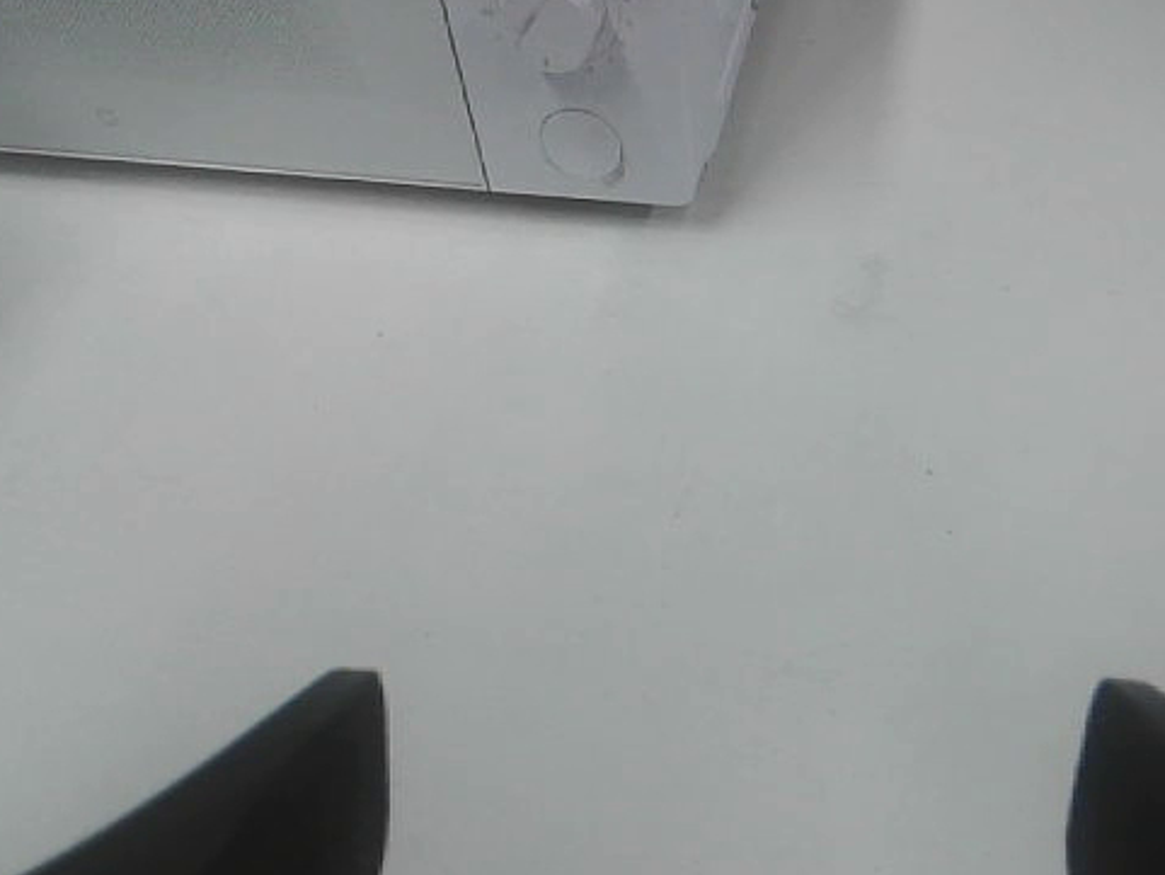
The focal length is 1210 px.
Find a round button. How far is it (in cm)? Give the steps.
Position in the image: (580, 141)
Endpoints: (543, 146), (621, 146)
Span in the image = 621 - 543 = 78 px
Physical span: about 3.3 cm
Distance = focal length * physical span / span in the image = 1210 * 3.3 / 78 = 51.2 cm
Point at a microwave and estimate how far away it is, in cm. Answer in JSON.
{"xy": [548, 54], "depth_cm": 45.4}
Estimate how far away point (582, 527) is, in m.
0.435
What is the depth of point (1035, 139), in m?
0.566
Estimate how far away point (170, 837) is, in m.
0.082
